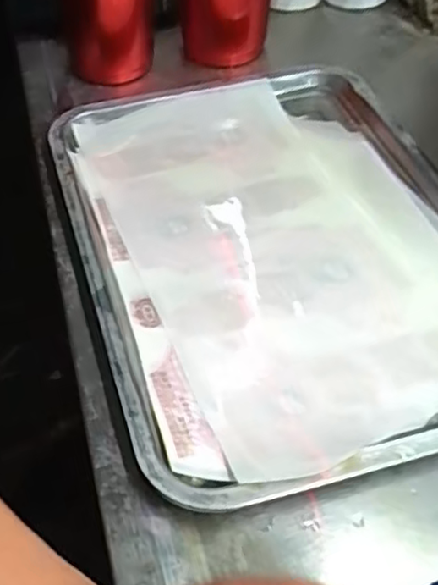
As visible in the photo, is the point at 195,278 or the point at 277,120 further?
the point at 277,120

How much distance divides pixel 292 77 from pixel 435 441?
0.343 metres

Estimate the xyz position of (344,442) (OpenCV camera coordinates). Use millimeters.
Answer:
(63, 77, 338)

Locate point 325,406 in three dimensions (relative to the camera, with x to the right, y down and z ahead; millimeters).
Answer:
(56, 62, 356)

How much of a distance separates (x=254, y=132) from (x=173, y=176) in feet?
0.264

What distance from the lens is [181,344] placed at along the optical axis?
1.252 ft

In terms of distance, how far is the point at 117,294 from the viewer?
1.320ft

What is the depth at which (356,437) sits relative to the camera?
0.341 meters

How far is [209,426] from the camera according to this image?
1.118 feet

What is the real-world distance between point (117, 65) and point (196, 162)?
0.460 feet

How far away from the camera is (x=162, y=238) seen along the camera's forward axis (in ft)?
1.445

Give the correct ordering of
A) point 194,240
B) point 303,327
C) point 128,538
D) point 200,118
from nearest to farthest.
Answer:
1. point 128,538
2. point 303,327
3. point 194,240
4. point 200,118

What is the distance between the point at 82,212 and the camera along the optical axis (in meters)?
0.438

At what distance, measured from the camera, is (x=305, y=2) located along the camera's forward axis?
2.279 feet

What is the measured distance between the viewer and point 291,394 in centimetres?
36.0

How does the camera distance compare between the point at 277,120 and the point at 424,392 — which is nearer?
the point at 424,392

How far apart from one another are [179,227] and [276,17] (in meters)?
0.344

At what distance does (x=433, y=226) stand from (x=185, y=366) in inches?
8.02

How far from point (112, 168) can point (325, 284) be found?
185 millimetres

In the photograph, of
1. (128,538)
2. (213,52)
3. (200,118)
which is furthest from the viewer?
(213,52)

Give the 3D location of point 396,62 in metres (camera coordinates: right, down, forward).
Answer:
(0.165, -0.215, 0.641)

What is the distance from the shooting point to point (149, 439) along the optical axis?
1.070 feet

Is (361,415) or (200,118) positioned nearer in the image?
(361,415)
